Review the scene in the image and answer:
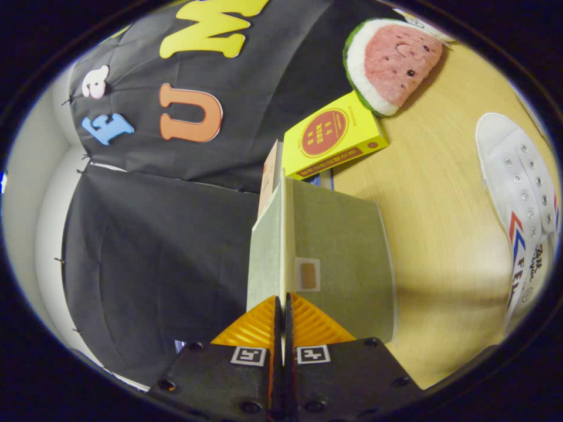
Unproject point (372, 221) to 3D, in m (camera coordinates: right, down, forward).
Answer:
(0.132, 0.016, 0.251)

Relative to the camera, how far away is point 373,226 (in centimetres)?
24.6

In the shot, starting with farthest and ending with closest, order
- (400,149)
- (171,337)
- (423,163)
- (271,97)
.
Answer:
(171,337) > (271,97) > (400,149) > (423,163)

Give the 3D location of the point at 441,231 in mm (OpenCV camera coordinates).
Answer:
(199, 28, 169)

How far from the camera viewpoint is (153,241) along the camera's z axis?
0.79 m

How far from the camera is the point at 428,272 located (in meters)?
0.17

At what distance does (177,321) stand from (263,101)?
1.20m

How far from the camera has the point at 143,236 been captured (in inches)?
30.77

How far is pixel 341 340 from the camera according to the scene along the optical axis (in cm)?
7.6

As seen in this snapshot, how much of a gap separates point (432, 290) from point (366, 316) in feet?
0.31

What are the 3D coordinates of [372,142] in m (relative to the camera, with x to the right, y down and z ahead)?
(0.157, -0.139, 0.283)

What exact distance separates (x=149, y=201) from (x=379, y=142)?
1.04 m

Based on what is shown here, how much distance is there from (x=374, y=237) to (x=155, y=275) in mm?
985

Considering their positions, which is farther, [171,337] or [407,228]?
[171,337]

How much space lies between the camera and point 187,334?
69.6 centimetres

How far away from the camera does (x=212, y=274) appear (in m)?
0.84

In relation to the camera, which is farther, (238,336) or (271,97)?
(271,97)

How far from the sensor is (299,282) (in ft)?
0.54

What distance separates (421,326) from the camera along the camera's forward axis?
14.1 centimetres

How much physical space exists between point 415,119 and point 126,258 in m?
1.26

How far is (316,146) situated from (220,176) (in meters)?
0.73

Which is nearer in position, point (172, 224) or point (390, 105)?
point (390, 105)

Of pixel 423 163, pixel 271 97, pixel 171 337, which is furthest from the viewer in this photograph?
pixel 171 337
